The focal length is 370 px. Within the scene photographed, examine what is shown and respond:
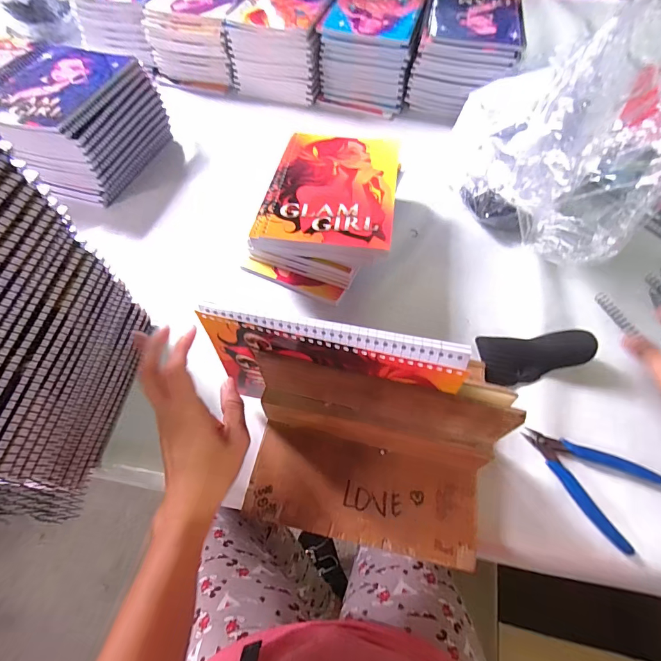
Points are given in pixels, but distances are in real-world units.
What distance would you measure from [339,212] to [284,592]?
0.481 metres

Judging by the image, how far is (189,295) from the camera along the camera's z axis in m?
0.454

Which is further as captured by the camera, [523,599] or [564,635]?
[523,599]

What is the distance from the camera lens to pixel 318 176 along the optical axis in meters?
0.465

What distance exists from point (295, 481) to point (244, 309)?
8.36 inches

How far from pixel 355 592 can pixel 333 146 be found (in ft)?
1.924

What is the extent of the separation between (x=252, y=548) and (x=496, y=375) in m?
0.418

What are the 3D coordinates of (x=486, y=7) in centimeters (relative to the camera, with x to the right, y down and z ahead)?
(26.0, -53.9, 62.2)

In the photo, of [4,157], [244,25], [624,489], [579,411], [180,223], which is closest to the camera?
[4,157]

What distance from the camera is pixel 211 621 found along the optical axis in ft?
1.452

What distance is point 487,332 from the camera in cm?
45.1

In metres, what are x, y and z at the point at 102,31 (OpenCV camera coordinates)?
(-0.442, -0.580, 0.724)

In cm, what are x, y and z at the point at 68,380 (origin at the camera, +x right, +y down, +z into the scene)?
(-22.7, 4.3, 32.4)

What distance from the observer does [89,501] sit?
3.463 feet

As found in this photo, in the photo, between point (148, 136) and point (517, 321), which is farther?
point (148, 136)

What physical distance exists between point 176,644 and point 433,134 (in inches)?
27.47

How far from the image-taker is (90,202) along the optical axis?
0.545 metres

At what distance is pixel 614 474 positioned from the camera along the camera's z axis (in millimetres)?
364

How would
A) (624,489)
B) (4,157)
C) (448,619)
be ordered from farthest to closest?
1. (448,619)
2. (624,489)
3. (4,157)

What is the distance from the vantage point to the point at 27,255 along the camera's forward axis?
27.3 centimetres

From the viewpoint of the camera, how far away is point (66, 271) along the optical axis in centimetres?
31.6

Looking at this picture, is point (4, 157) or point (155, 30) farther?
point (155, 30)
